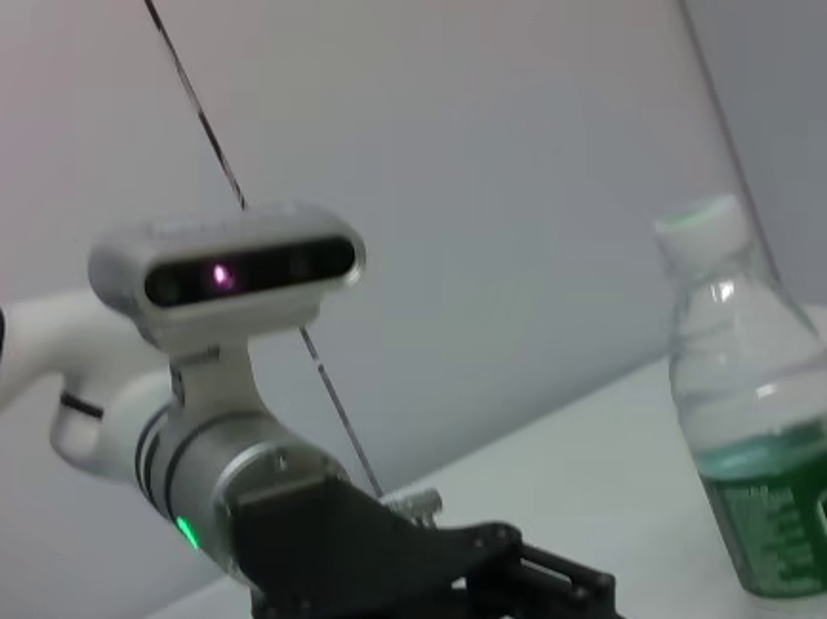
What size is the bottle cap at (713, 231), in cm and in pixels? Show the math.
Actual size ~ 3.0 cm
Opposite edges: (664, 253), (746, 218)
Size in pixels = sqrt((746 - 664)**2 + (253 - 218)**2) = 89 px
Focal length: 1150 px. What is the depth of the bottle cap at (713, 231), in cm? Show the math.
Distance = focal length * actual size / size in pixels = 1150 * 3.0 / 89 = 38.8 cm
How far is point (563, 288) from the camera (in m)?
0.873
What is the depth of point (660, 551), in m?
0.586
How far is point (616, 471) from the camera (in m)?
0.713
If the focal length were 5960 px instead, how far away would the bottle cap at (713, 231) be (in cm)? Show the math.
Distance = focal length * actual size / size in pixels = 5960 * 3.0 / 89 = 200.9 cm
